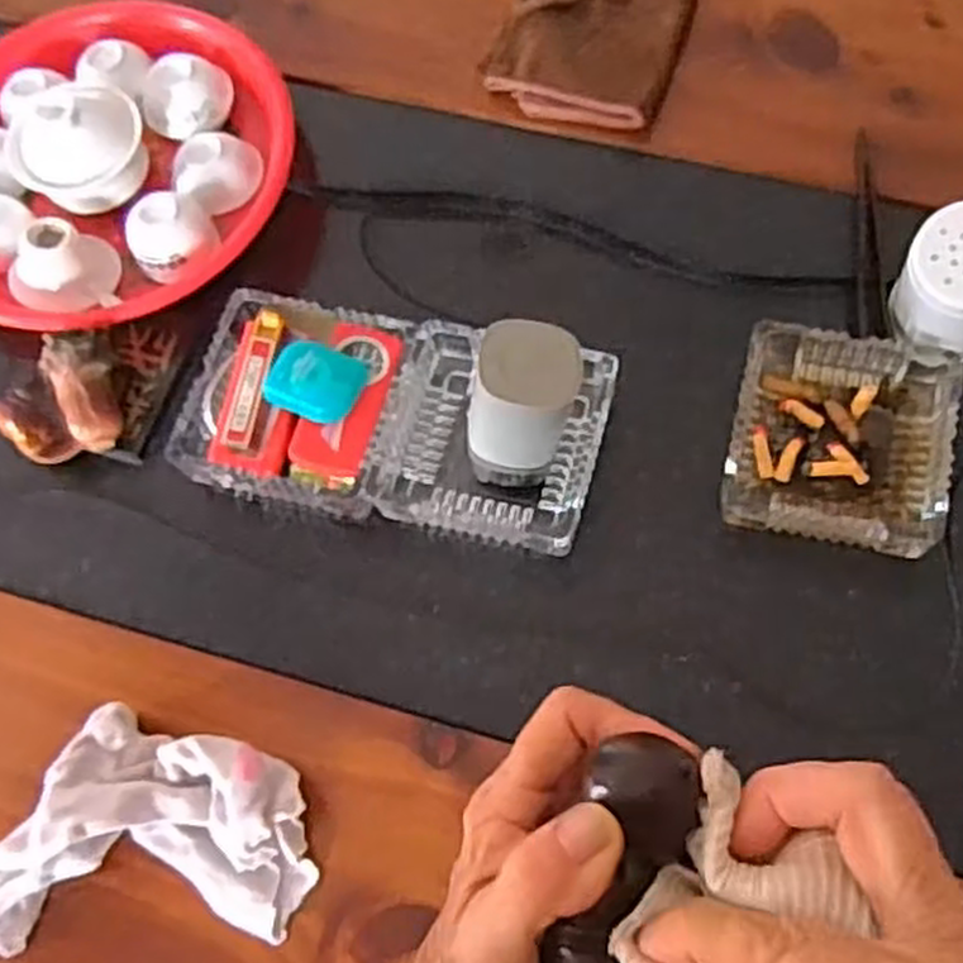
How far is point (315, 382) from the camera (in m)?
0.56
